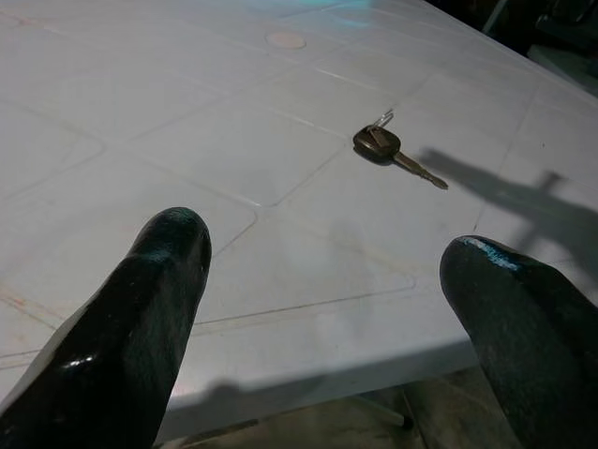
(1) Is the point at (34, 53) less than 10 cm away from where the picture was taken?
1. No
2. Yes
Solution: 1
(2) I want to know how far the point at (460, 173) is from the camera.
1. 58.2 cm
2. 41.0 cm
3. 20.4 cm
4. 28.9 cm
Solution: 4
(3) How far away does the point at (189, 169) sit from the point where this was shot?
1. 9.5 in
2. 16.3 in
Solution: 1
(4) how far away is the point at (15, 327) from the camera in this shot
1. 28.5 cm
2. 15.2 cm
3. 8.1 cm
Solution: 2
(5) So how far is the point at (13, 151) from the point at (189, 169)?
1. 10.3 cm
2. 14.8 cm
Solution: 1
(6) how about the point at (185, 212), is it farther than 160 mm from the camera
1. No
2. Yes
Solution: 1
